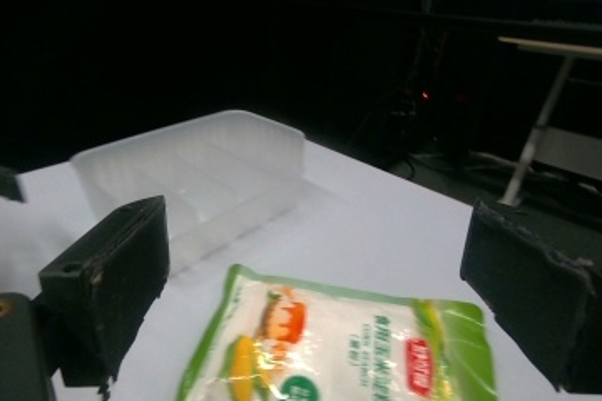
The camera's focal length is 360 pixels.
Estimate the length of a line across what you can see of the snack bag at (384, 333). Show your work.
True size: about 22.4 cm
Edges: (206, 333), (482, 333)
Size in pixels = 482 - 206 = 276 px
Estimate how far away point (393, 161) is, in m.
2.002
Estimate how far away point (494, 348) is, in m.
0.302
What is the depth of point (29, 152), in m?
0.905
